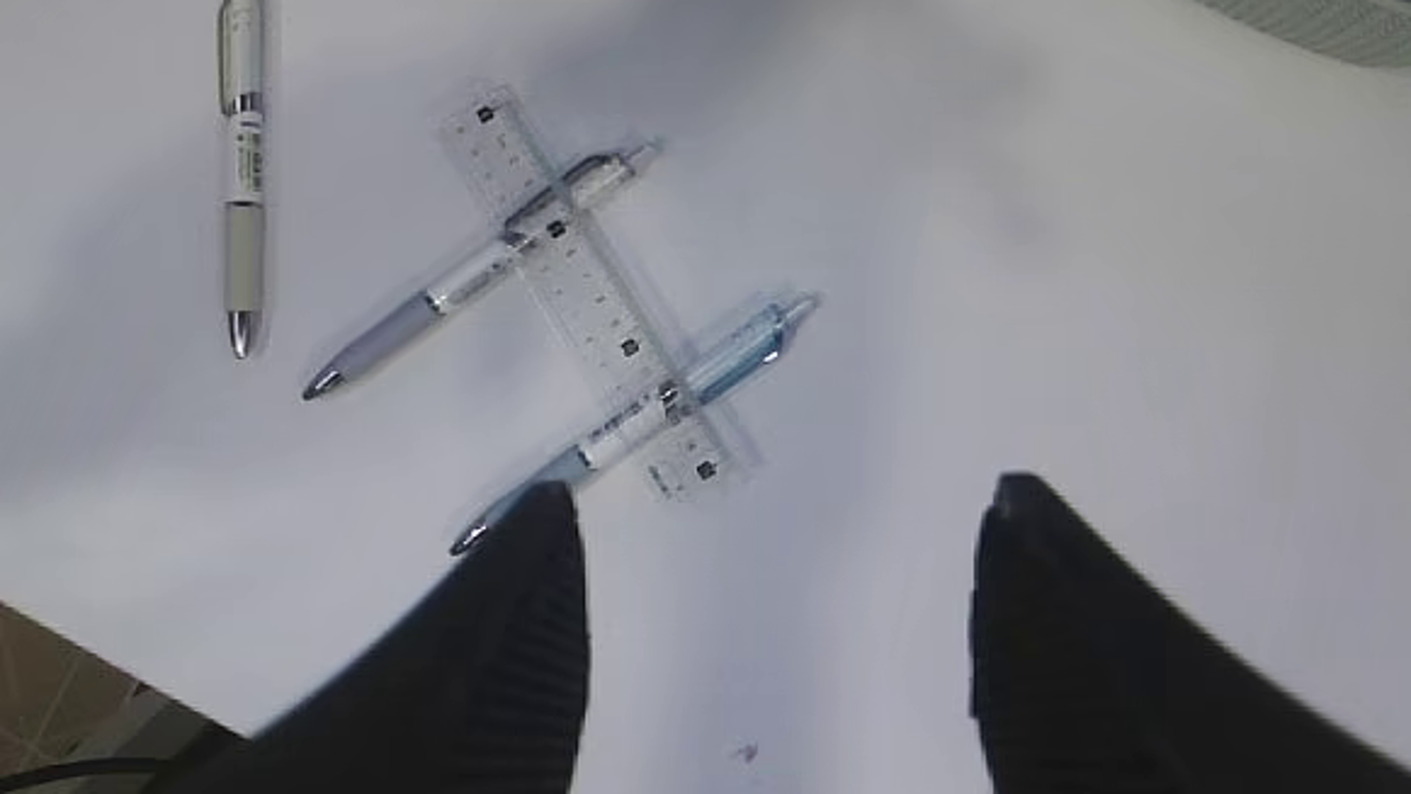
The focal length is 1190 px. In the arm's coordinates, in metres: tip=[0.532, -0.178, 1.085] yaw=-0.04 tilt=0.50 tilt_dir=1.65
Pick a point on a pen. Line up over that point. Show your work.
Pen: pixel (763, 338)
Where the gripper would land: (808, 392)
Offset right in the picture: about -0.016 m
Offset up in the picture: about 0.019 m
Picture right, in the arm's axes = (cos(yaw), sin(yaw)) = (cos(-0.04), sin(-0.04)) = (0.999, -0.040)
Picture up, in the arm's axes = (-sin(yaw), cos(yaw)) = (0.040, 0.999)
Move = offset right * picture right + offset up * picture up = -0.016 * (0.999, -0.040) + 0.019 * (0.040, 0.999) = (-0.015, 0.020) m
Target = tip + move = (0.532, -0.178) + (-0.015, 0.020) = (0.517, -0.158) m
Length of the move = sqrt((-0.015)^2 + 0.020^2) = 0.025 m
Already lined up (within 0.02 m)? 0.025 >= 0.02, so no
